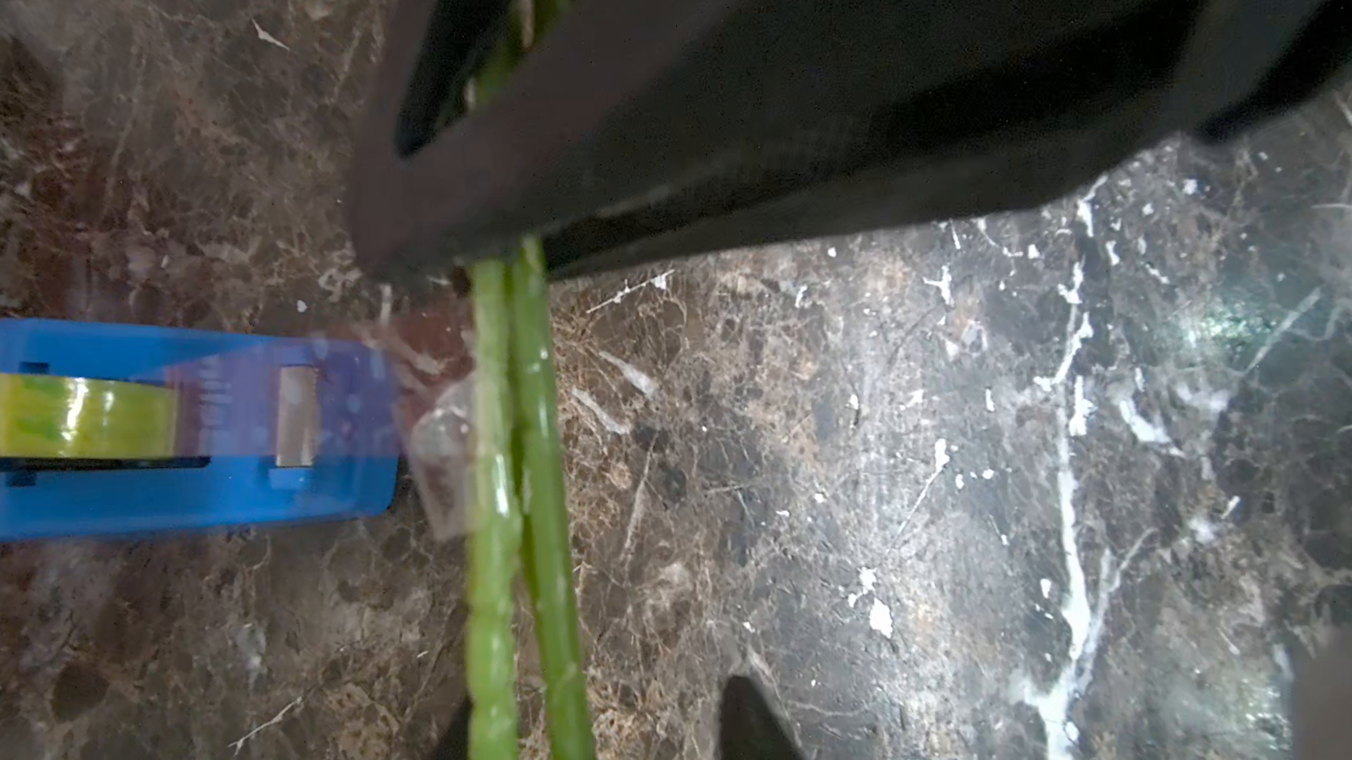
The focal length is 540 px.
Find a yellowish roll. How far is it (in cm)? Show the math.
Location: (14, 417)
Endpoints: (57, 459), (60, 377)
Span in pixels = √((60 − 57)² + (459 − 377)²) = 82 px
Actual span ≈ 1.8 cm
Depth = focal length × actual span / span in pixels = 540 × 1.8 / 82 = 11.9 cm
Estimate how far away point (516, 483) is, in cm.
6.6
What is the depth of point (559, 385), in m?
0.189
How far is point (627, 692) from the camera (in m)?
0.175
